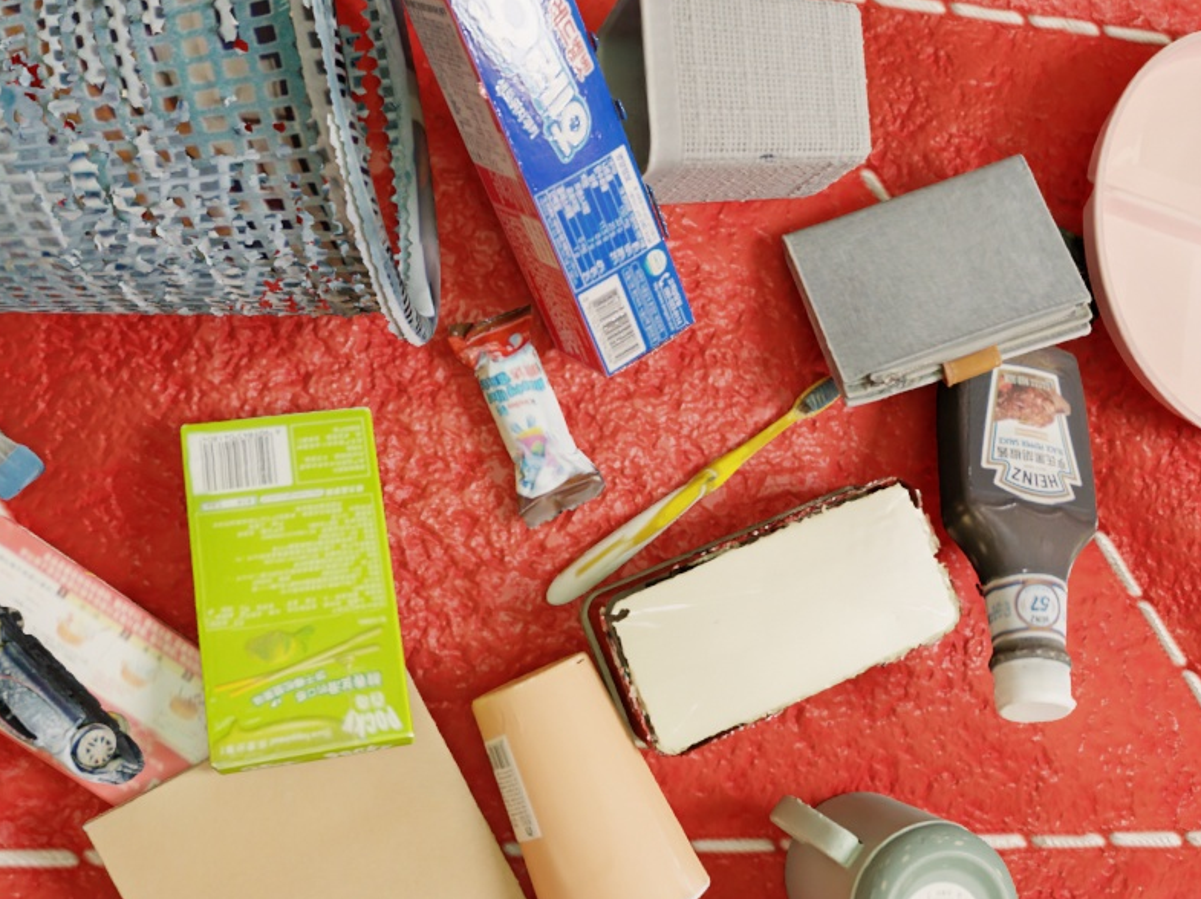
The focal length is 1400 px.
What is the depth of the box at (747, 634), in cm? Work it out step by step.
Edges: (606, 685), (937, 545)
Real size: about 17.3 cm
Size in pixels = sqrt((937 - 606)^2 + (685 - 545)^2) = 359 px
Depth = focal length * real size / size in pixels = 1400 * 17.3 / 359 = 67.5 cm
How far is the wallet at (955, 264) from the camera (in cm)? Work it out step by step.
Edges: (812, 326), (1063, 240)
Real size: about 13.3 cm
Size in pixels = sqrt((1063 - 812)^2 + (326 - 240)^2) = 265 px
Depth = focal length * real size / size in pixels = 1400 * 13.3 / 265 = 70.3 cm
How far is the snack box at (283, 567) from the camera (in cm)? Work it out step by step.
Edges: (278, 415), (312, 759)
Real size: about 15.4 cm
Size in pixels = sqrt((312 - 278)^2 + (759 - 415)^2) = 346 px
Depth = focal length * real size / size in pixels = 1400 * 15.4 / 346 = 62.3 cm
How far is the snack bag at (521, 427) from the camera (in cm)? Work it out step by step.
Edges: (488, 318), (568, 510)
Real size: about 10.0 cm
Size in pixels = sqrt((568 - 488)^2 + (510 - 318)^2) = 208 px
Depth = focal length * real size / size in pixels = 1400 * 10.0 / 208 = 67.3 cm
